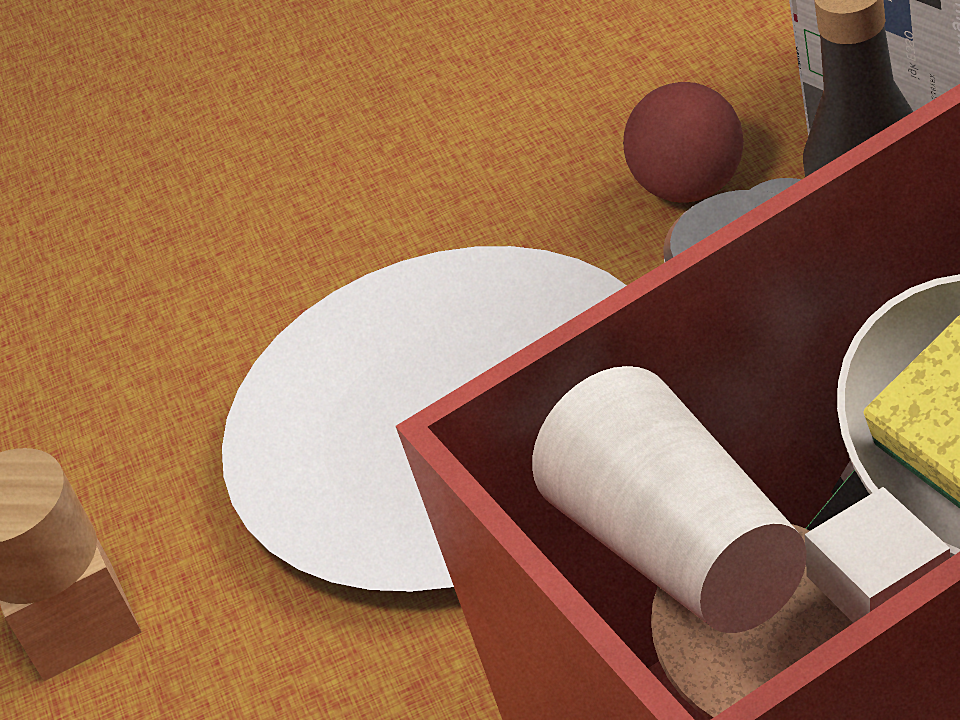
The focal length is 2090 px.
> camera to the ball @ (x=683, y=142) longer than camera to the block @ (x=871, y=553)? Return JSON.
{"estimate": true}
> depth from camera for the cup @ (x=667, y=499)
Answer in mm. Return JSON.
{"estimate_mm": 763}
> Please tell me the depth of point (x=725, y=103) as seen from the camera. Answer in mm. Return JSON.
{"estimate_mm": 1171}
